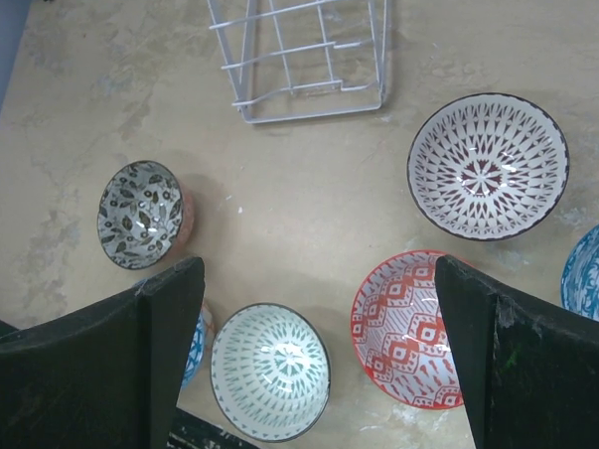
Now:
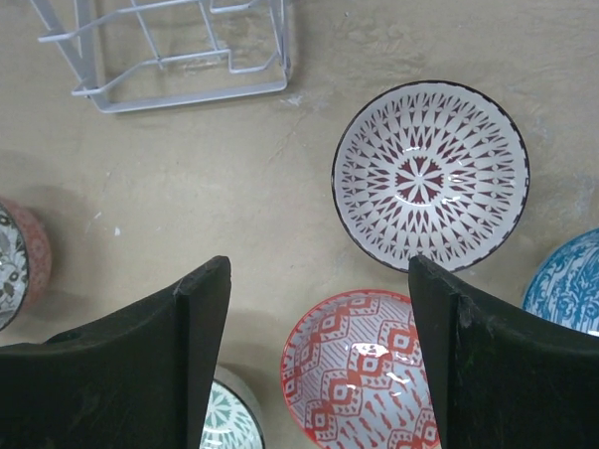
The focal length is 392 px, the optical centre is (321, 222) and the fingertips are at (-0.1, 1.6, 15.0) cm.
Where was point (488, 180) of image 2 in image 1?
[538, 176]
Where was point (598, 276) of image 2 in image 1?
out of view
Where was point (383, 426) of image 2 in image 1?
[434, 384]
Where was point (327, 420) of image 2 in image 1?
[385, 368]
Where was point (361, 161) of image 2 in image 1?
[433, 158]
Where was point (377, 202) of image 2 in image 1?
[444, 192]
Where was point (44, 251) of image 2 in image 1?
[189, 220]
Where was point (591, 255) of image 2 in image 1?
out of view
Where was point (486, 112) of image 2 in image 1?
[534, 117]
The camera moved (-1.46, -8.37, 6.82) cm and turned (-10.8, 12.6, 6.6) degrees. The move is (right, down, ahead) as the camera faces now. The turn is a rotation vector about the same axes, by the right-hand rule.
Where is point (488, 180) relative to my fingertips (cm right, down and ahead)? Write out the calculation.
In image 1: (538, 176)
Lens distortion: small
Corrected for the turn = (538, 176) rotated by (10.8, -12.6, -6.6) degrees = (433, 87)
Disparity in y = 87 - 180 = -93 px
Pixels from centre = 87 - 222 = -135 px
Depth = (focal length * move down - pixels from centre * move ahead) / disparity = (392 * (-8.37) - (-135) * 6.82) / (-93) = (-3281.04 - (-920.7)) / (-93) = -2360.34 / (-93) = 25.4 cm
Right of the camera = (x - centre x) * depth / focal length = (488 - 321) * 25.4 / 392 = 10.8 cm
Down from the camera = (y - centre y) * depth / focal length = (180 - 222) * 25.4 / 392 = -2.7 cm
Offset = (right, down, depth) - fingertips = (10.8, -2.7, 25.4) - (-0.1, 1.6, 15.0) = (10.9, -4.3, 10.4) cm
Would closing now pinch that exact spot? no
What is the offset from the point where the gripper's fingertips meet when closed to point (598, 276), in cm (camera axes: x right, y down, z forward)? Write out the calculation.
In image 1: out of view, so can't triangulate
Depth ~ 26.6 cm
Right of the camera ~ 19.1 cm
Down from the camera ~ 3.7 cm
Offset = (right, down, depth) - fingertips = (19.1, 3.7, 26.6) - (-0.1, 1.6, 15.0) = (19.2, 2.1, 11.6) cm
Would closing now pinch that exact spot? no
